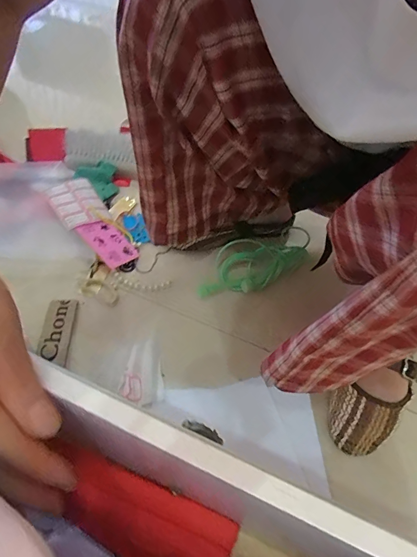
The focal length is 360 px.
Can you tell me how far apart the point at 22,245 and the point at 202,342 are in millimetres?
326

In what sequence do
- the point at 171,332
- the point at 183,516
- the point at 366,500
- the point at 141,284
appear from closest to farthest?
the point at 183,516, the point at 366,500, the point at 171,332, the point at 141,284

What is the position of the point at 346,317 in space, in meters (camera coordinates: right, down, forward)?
(0.095, 0.027, 0.243)

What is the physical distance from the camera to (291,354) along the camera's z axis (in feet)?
1.040

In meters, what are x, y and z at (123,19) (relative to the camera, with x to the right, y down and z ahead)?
(-0.066, -0.202, 0.277)

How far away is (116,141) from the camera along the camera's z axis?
0.762 m

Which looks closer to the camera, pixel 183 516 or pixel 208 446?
pixel 208 446

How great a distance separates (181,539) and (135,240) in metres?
0.480

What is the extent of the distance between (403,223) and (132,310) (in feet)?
1.357

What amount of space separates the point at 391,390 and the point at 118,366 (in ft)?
1.172

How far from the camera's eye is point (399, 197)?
0.677ft

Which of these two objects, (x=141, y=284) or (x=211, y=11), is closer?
(x=211, y=11)

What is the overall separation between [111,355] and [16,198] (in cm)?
33.9

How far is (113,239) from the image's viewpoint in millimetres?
610

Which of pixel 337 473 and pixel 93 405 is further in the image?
pixel 337 473

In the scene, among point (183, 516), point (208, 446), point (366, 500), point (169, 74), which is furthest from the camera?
point (366, 500)

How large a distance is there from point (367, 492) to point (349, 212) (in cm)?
35.0

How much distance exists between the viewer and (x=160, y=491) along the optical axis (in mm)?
240

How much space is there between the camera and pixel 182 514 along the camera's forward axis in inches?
9.14

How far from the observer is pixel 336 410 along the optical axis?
0.450 meters

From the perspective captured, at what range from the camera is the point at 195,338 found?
52.7cm

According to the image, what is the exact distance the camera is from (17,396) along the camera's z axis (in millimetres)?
168

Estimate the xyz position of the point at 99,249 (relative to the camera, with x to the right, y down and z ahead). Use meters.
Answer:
(-0.182, -0.048, 0.592)
